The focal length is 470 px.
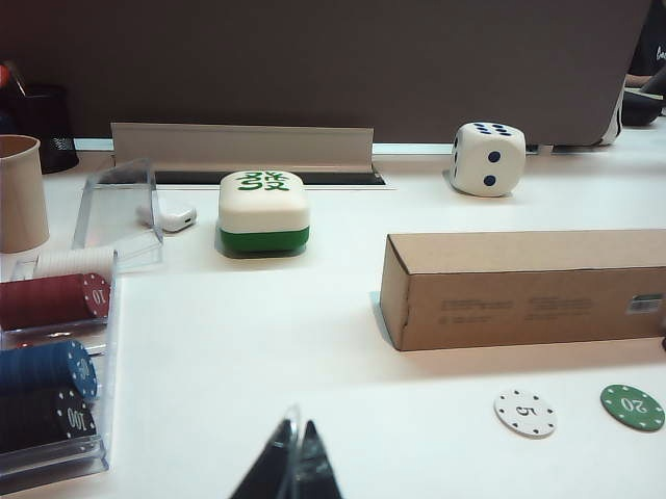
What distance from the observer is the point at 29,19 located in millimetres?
591

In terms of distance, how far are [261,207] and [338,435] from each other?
227mm

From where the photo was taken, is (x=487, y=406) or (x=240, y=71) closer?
(x=487, y=406)

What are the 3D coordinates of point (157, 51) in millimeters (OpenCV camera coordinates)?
(-247, -267, 636)

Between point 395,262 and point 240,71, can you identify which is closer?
point 395,262

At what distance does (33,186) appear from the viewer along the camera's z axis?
1.436ft

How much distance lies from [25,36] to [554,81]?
2.465 ft

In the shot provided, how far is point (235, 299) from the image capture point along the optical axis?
398mm

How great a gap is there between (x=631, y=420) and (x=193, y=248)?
38.8cm

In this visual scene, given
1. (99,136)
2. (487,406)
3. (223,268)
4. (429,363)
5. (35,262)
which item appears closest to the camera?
(487,406)

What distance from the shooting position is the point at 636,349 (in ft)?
1.214

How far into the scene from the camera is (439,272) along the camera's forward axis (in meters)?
0.327

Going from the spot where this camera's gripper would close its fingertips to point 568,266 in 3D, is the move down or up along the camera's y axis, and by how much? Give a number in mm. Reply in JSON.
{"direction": "up", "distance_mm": 26}

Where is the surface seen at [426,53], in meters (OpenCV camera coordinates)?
(0.123, -0.289, 0.693)

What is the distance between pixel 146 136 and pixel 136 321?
379 mm

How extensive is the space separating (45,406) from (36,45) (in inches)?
22.00

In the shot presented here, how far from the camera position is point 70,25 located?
60.3 centimetres

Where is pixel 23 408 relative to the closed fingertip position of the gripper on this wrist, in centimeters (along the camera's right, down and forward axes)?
(-15.2, 4.2, 14.4)

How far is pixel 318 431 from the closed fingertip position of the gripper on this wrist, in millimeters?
204

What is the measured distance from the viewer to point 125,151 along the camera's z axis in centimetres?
66.1

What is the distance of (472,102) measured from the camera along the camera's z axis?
744 millimetres

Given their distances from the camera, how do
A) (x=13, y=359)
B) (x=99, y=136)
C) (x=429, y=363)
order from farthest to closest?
(x=99, y=136) → (x=429, y=363) → (x=13, y=359)

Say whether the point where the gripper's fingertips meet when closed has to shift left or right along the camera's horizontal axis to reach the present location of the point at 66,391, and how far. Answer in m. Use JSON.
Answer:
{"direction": "left", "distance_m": 0.141}

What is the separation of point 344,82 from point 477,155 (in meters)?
0.227

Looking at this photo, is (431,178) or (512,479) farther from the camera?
(431,178)

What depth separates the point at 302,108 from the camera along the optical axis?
0.706 metres

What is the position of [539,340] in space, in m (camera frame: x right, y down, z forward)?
(0.153, 0.070, 0.368)
